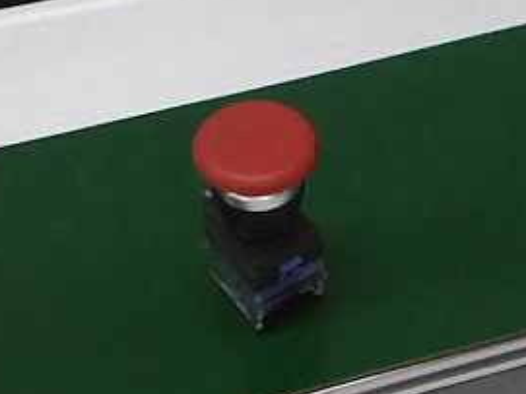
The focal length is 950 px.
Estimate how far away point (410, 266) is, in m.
0.35
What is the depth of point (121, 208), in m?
0.38
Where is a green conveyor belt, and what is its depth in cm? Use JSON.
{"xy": [8, 307], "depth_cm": 35.1}
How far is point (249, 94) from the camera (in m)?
0.41
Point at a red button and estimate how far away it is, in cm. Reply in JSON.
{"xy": [255, 150], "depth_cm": 27.5}
